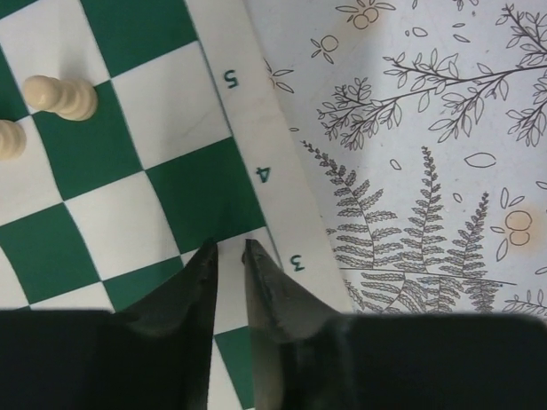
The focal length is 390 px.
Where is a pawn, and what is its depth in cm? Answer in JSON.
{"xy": [65, 97], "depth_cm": 13.4}
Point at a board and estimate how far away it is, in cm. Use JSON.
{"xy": [62, 228], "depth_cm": 15.8}
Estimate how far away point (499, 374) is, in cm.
3.0
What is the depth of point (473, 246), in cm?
14.2
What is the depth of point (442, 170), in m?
0.14
